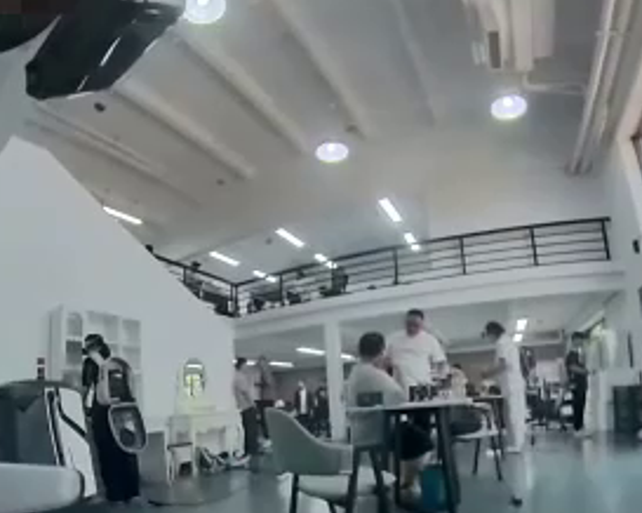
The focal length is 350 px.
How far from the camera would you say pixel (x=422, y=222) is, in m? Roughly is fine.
8.24m
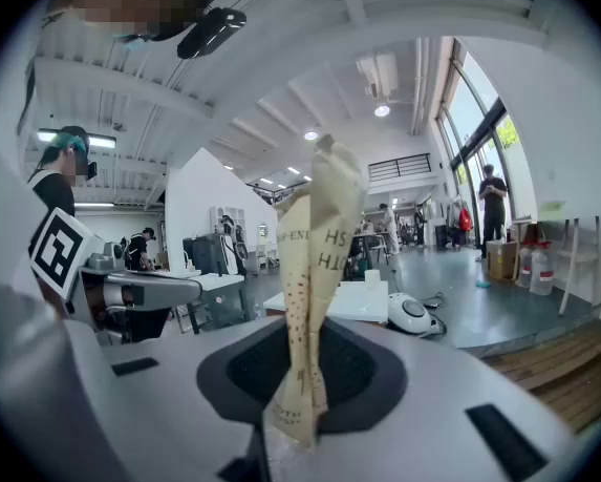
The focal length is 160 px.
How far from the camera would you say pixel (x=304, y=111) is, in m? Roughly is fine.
5.78m
